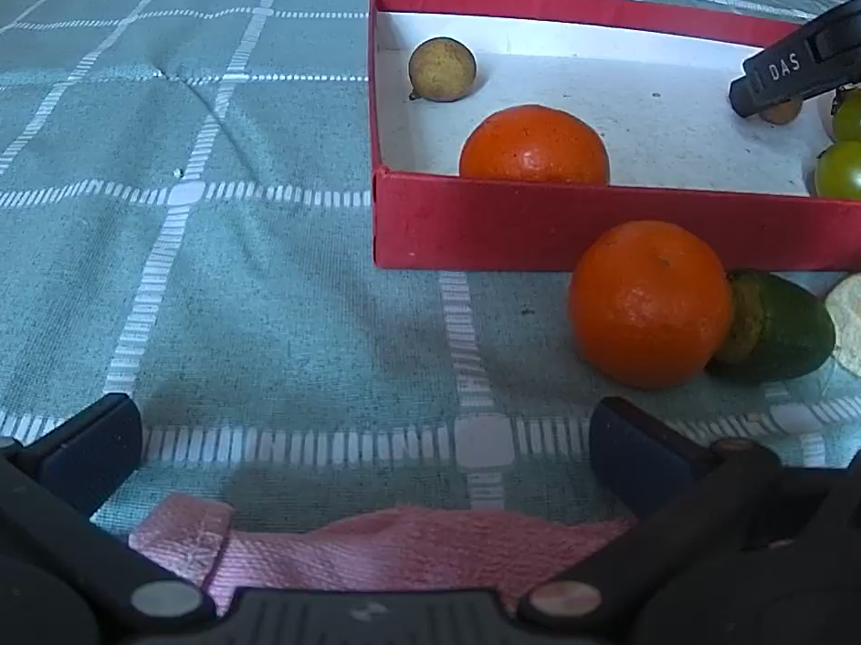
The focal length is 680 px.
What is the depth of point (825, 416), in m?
0.152
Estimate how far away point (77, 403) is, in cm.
15.8
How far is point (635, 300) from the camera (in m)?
0.151
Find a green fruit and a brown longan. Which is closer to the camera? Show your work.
Green fruit: pixel (779, 326), depth ≈ 15.4 cm
Brown longan: pixel (441, 68), depth ≈ 28.1 cm
Comparison: 15.4 < 28.1
Closer to the camera: green fruit
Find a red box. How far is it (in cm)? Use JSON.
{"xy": [769, 232], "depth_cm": 18.9}
